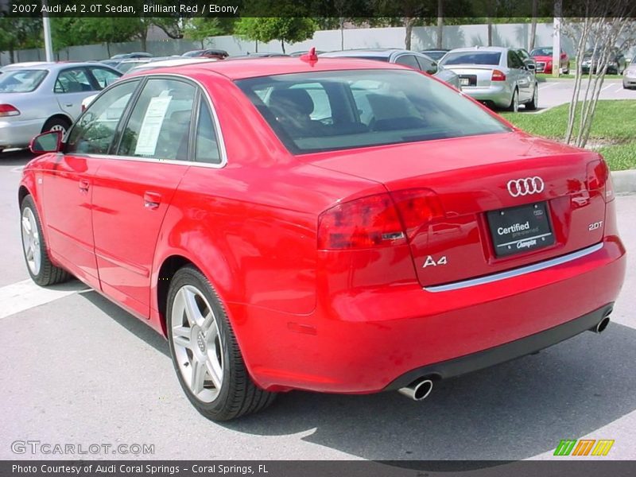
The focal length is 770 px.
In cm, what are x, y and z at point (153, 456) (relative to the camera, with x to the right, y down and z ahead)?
(-75, 99, 352)

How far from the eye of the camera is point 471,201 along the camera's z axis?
3156mm

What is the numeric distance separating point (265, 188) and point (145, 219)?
1.02m

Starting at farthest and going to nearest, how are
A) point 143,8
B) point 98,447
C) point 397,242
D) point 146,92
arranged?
point 143,8 → point 146,92 → point 98,447 → point 397,242

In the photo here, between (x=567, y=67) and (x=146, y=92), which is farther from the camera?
(x=567, y=67)

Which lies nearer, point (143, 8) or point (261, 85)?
point (261, 85)

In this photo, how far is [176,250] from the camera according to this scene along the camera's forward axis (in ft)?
12.3

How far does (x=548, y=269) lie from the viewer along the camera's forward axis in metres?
3.38

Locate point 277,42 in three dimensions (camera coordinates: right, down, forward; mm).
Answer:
(-3047, -14875, 58562)

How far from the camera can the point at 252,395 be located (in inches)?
141

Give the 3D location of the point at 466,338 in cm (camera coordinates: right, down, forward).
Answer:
(60, 40, 312)

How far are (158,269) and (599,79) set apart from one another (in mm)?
9250

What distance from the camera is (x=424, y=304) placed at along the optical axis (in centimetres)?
302

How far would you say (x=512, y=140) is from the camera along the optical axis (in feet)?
12.6

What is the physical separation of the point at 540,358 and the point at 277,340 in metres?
1.88

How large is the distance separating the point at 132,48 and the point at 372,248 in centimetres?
6600

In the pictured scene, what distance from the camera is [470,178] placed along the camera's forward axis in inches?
126

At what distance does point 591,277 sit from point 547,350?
3.62 feet

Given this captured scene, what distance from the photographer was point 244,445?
11.6 feet

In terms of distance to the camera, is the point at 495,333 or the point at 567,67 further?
the point at 567,67

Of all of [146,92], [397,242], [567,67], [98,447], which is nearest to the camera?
[397,242]

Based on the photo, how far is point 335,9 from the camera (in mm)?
66812

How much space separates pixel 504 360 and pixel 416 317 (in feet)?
1.76
